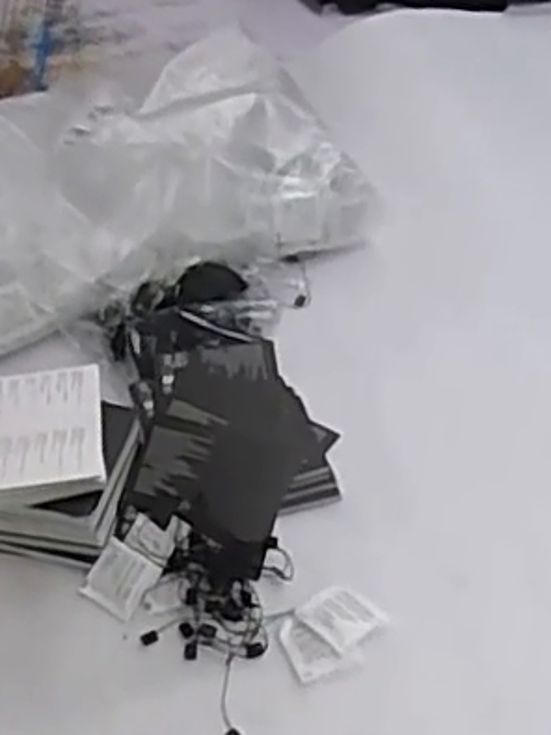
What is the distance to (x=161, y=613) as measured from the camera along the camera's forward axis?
653 mm

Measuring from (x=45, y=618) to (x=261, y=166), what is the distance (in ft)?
1.339

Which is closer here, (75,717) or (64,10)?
(75,717)

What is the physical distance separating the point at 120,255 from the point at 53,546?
0.251 metres

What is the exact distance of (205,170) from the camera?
0.862 meters

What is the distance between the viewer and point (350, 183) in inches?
35.00

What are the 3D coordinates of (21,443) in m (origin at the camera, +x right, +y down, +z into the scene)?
(-0.161, 0.048, 0.661)

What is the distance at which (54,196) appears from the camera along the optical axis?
0.828 meters

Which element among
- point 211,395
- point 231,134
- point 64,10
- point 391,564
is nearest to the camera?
point 391,564

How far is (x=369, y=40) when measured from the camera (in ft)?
4.044

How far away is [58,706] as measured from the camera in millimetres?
617

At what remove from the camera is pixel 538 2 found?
127.5cm

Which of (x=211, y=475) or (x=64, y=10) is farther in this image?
(x=64, y=10)

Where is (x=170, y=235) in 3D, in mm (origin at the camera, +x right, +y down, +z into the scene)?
(-87, -108, 855)

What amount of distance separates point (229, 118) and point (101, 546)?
43.0cm

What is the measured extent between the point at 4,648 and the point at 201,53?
2.105 feet

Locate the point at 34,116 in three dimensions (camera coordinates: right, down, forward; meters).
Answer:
(-0.233, -0.243, 1.004)

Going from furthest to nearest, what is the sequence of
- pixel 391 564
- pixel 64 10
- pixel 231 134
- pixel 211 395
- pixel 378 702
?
pixel 64 10
pixel 231 134
pixel 211 395
pixel 391 564
pixel 378 702

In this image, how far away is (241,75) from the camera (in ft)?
3.270

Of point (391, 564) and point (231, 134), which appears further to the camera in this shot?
point (231, 134)

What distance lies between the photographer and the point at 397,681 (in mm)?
617

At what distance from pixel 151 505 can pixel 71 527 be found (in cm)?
5.6

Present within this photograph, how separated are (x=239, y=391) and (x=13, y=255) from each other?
217 mm
